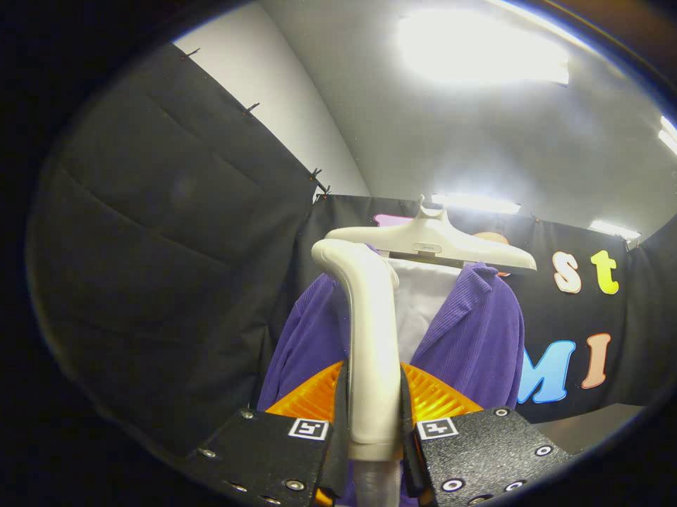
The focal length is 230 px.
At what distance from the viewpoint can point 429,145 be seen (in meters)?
2.298

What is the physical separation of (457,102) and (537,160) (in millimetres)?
1196

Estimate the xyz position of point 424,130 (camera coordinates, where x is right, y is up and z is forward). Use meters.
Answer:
(0.892, 1.592, 2.097)

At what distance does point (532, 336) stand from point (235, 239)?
1.170 meters

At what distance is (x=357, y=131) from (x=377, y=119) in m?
0.358

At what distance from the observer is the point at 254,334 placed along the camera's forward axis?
0.786 m

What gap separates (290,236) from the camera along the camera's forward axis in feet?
3.571

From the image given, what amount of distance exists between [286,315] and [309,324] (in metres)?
0.565

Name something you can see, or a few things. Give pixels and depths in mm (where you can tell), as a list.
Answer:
- garment steamer (369, 332): 124 mm
- hanger (465, 246)
- small raised plate (427, 248): 359 mm

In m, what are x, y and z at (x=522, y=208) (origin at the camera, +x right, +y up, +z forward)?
(2.596, 0.805, 2.497)

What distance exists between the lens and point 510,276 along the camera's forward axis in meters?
0.729

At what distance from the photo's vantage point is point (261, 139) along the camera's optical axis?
905 millimetres

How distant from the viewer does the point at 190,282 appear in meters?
0.619

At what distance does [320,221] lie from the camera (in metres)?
1.255

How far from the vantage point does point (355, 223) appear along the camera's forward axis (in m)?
1.159

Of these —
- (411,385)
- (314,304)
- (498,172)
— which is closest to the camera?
(411,385)

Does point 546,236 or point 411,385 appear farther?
point 546,236

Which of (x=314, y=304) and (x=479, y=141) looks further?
(x=479, y=141)
